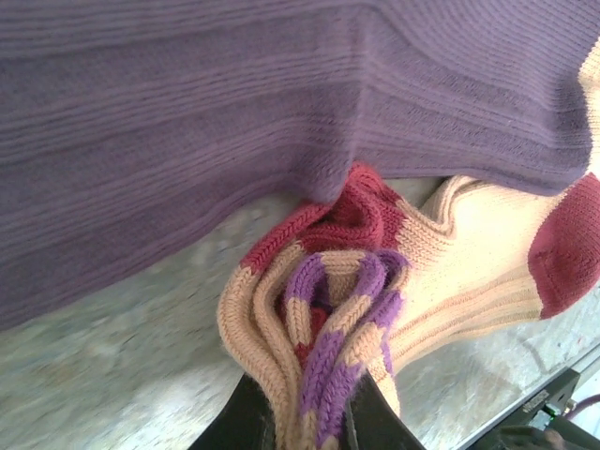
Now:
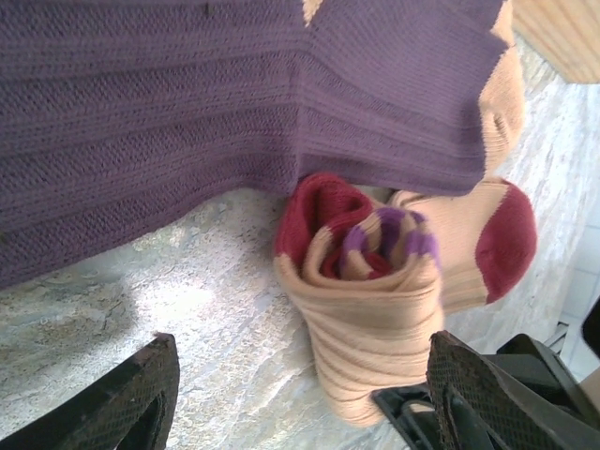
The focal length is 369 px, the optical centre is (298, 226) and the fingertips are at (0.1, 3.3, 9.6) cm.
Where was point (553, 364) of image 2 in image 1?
out of view
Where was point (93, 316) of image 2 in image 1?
[101, 353]
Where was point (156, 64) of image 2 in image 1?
[169, 31]
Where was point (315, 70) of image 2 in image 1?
[380, 34]
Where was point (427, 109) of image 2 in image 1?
[517, 84]
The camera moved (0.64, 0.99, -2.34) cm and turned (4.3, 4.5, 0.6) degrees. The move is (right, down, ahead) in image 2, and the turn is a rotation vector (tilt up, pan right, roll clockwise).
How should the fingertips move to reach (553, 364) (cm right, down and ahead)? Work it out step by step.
In image 1: out of view, so can't triangulate
Depth: about 17.4 cm
Right of the camera: about 12.2 cm
Down from the camera: about 6.6 cm
From the fingertips = (right, down, depth) - fingertips = (12.2, 6.6, 17.4) - (0.1, 3.3, 9.6) = (12.1, 3.3, 7.8) cm
Would the fingertips close on that exact spot? no
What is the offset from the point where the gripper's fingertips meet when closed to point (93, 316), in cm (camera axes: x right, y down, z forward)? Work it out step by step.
In image 1: (101, 353)
Lens distortion: small
Without the rotation = (101, 353) rotated by (-4.3, -4.5, -0.6) degrees = (57, 394)
Shift in y = 394 - 316 = 78 px
Pixels from centre = 394 - 226 = 168 px
Depth = (focal length * move down - pixels from centre * move ahead) / shift = (369 * 0.99 - 168 * (-2.34)) / 78 = (365.31 - (-393.12)) / 78 = 758.43 / 78 = 9.7 cm
Right of the camera = (x - centre x) * depth / focal length = (93 - 298) * 9.7 / 369 = -5.4 cm
Down from the camera = (y - centre y) * depth / focal length = (316 - 226) * 9.7 / 369 = 2.4 cm
From the fingertips = (right, down, depth) - fingertips = (-5.4, 2.4, 9.7) - (0.1, 3.3, 9.6) = (-5.5, -0.9, 0.1) cm
Would the fingertips close on that exact spot? no
